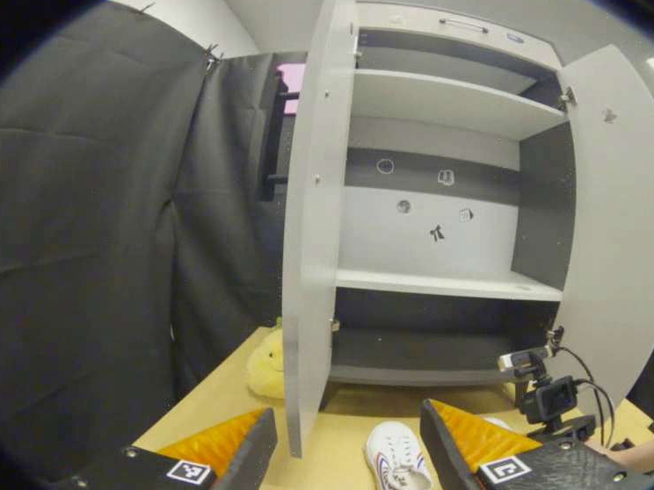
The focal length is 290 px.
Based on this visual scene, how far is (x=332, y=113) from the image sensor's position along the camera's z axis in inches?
10.96

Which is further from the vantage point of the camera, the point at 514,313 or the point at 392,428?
the point at 514,313

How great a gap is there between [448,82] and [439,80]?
0.065 ft

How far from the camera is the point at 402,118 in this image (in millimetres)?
638

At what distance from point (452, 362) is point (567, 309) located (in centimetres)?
28.1

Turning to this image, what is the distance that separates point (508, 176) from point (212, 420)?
97.1cm

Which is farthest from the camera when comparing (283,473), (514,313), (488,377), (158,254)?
(158,254)

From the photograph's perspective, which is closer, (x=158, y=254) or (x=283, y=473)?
(x=283, y=473)

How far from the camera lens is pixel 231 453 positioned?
8.1cm

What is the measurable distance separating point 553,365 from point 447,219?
477 mm

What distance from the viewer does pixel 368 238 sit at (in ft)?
2.333

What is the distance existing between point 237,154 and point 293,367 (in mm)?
779

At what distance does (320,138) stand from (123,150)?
892mm

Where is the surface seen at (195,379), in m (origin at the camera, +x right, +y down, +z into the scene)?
(-0.507, 0.562, 0.860)

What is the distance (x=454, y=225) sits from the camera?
67.3 cm

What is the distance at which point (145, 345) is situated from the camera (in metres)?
0.754

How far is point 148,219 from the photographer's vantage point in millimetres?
763

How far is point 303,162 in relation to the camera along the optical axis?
20.0 cm

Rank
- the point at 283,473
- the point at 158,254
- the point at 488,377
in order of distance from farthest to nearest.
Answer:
the point at 158,254 → the point at 488,377 → the point at 283,473

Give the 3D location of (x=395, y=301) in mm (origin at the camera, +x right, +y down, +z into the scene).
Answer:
(180, 169, 712)

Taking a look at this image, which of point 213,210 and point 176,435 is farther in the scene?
point 213,210

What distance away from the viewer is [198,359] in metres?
0.897

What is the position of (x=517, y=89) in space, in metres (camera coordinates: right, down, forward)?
(0.543, -0.545, 0.556)
